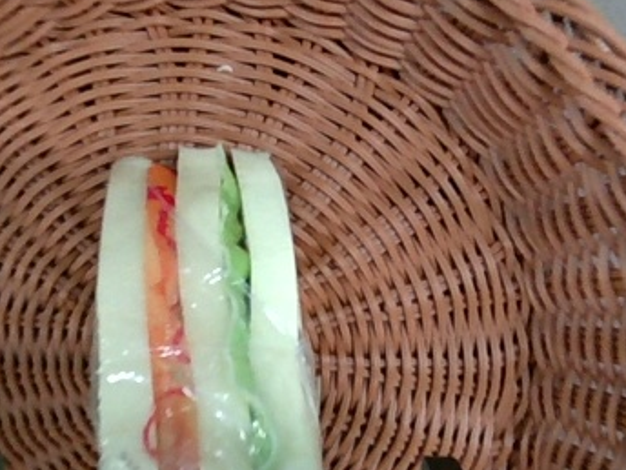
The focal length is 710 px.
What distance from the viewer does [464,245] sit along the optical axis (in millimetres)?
220

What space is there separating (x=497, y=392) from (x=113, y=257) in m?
0.129

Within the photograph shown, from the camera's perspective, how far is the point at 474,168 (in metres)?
0.217

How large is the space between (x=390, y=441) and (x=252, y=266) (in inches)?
3.70

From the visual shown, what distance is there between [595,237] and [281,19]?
0.109 m

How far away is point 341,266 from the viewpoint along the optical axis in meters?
0.221

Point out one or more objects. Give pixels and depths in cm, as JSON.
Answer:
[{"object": "basket", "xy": [503, 161], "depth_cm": 20.8}, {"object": "sandwich", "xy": [212, 414], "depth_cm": 15.0}]

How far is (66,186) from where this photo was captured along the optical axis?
0.220 m

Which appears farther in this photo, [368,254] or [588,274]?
[368,254]

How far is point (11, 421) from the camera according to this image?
231 mm

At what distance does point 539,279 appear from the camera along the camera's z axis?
21.3 centimetres

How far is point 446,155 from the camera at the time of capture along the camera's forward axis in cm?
21.7

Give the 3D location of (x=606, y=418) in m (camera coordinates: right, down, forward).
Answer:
(0.082, 0.052, 0.203)

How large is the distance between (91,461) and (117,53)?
0.133 m

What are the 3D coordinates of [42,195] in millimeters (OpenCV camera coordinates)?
(-87, -13, 222)

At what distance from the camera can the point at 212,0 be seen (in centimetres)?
20.8

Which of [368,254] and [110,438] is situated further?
[368,254]

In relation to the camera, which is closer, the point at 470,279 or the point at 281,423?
the point at 281,423
